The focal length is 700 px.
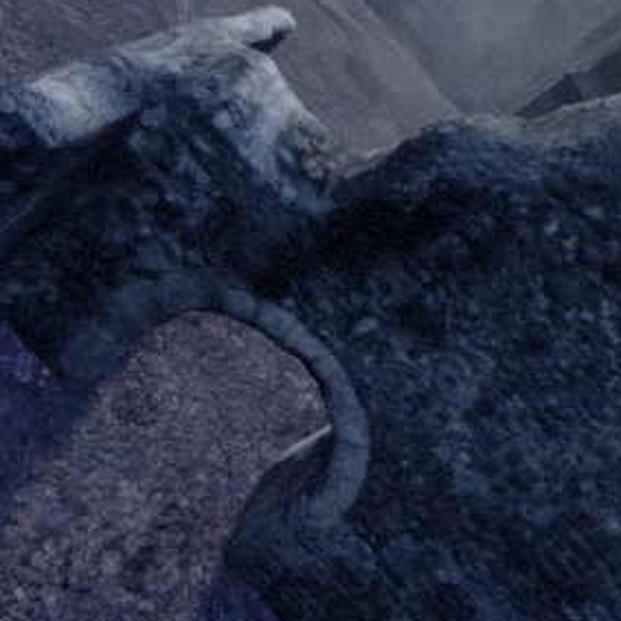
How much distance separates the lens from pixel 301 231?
3.31 meters

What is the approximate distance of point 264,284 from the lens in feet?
11.5

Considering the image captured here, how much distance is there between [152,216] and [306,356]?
1043mm

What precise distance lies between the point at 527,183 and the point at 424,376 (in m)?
1.11

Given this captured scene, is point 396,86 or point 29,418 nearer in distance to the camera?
point 29,418

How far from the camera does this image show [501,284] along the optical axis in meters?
3.13

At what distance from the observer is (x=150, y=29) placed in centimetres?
675

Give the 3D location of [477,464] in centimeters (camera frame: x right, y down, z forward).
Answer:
(83, 72, 363)

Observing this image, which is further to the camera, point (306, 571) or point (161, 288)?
point (306, 571)

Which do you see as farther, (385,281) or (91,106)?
(385,281)

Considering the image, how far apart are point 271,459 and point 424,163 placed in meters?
2.82

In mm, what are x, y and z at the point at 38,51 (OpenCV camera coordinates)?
(-2158, -2065, 5408)

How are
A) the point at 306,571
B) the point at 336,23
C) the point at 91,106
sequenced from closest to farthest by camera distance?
the point at 91,106 → the point at 306,571 → the point at 336,23

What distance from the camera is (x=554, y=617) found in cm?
395

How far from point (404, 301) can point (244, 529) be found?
6.39 feet

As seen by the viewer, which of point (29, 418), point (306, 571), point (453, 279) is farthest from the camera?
point (306, 571)

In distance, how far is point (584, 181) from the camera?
280cm

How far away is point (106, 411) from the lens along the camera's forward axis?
439 cm

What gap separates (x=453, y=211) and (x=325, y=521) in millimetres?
1980

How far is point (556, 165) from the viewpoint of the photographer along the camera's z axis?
2810mm

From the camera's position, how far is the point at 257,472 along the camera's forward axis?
502 cm

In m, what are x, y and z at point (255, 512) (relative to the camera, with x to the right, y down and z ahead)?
(-0.31, 1.15, 4.59)

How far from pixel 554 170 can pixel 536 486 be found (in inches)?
63.1
